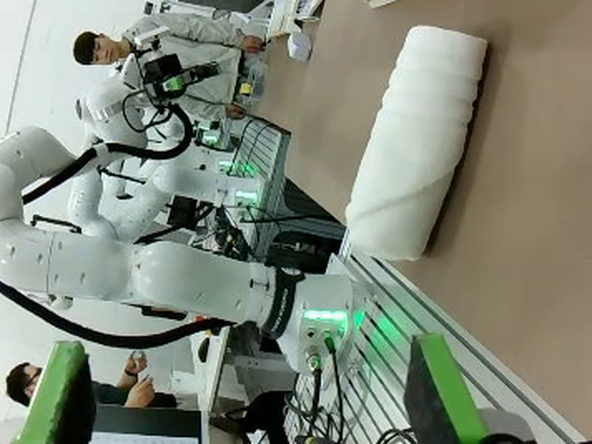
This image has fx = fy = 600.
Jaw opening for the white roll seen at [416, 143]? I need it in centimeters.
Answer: 8.3
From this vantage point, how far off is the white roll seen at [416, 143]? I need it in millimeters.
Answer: 509
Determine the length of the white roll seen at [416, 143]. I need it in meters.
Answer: 0.211
